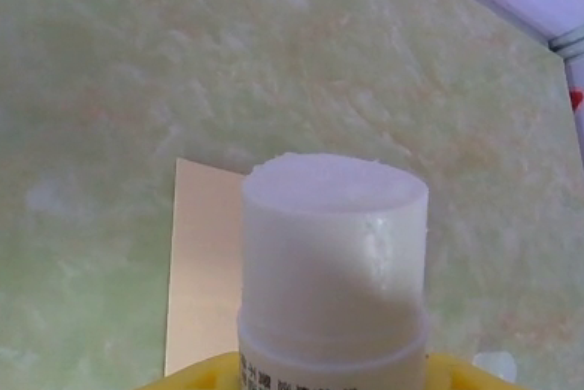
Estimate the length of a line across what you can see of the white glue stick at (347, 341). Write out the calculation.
True span ≈ 2.4 cm
Endpoints: (239, 340), (424, 342)
Apparent span = √((424 - 239)² + (342 - 340)²) = 185 px
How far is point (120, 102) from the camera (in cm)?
32.5
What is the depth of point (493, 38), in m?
0.66
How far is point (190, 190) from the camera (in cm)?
33.9
